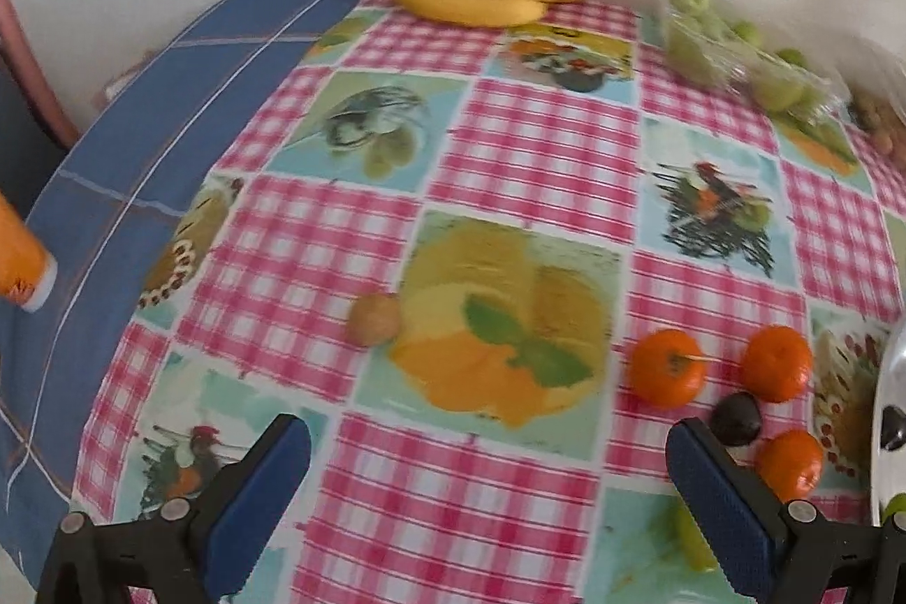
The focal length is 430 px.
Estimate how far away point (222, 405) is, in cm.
18.7
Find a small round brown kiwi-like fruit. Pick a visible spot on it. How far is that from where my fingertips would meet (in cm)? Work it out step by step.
Where the fingertips would meet: at (483, 403), depth: about 13.1 cm
Small round brown kiwi-like fruit: at (374, 315), depth: about 18.9 cm
Forward = object depth - fingertip depth = 18.9 - 13.1 = 5.8 cm
Right of the fingertips: about -5.0 cm
Down from the fingertips: about -2.4 cm
Total distance = sqrt(forward^2 + right^2 + down^2) = sqrt(5.8^2 + (-5.0)^2 + (-2.4)^2) = 8.0 cm
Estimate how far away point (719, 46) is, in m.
0.25
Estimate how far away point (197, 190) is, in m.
0.25
